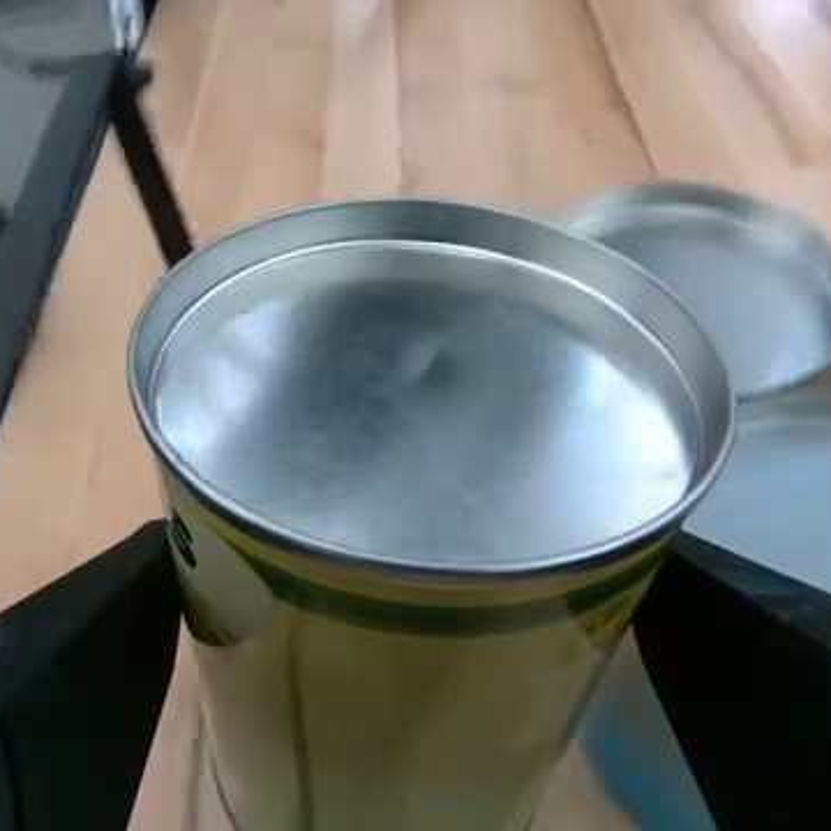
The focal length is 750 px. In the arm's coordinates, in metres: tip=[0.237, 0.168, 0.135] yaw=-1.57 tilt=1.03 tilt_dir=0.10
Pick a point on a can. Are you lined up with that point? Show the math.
Can: at (430, 499)
Spot straight below the gripper: (414, 548)
Offset right in the image: about 0.004 m
Offset up in the image: about -0.010 m, after correcting for the viewing angle (in raw pixels, the point is above the landing spot)
Image right, in the arm's axes = (cos(yaw), sin(yaw)) = (cos(-1.57), sin(-1.57)) = (0.001, -1.000)
Image up, in the arm's axes = (-sin(yaw), cos(yaw)) = (1.000, 0.001)
Move = offset right * image right + offset up * image up = 0.004 * (0.001, -1.000) + (-0.010) * (1.000, 0.001) = (-0.010, -0.004) m
New position = tip + move = (0.237, 0.168) + (-0.010, -0.004) = (0.227, 0.164) m
Distance to move = sqrt((-0.010)^2 + (-0.004)^2) = 0.011 m
Lined up (within 0.02 m)? 0.011 < 0.02, so yes
